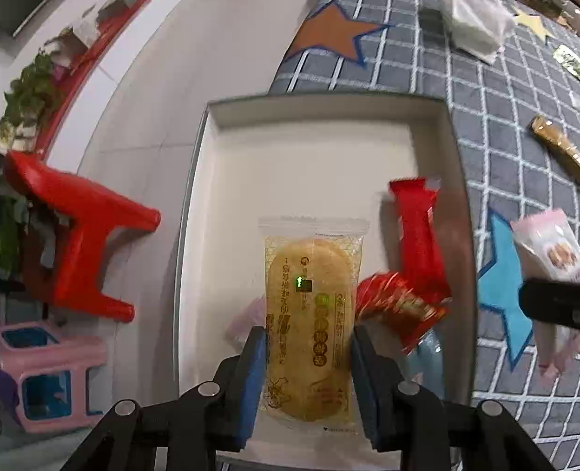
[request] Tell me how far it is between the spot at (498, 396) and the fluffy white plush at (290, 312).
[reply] I can't spot any fluffy white plush.
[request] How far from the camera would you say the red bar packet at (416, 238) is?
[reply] About 18.8 cm
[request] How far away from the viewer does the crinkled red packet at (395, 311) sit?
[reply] About 16.8 cm
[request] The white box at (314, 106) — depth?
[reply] About 23.0 cm
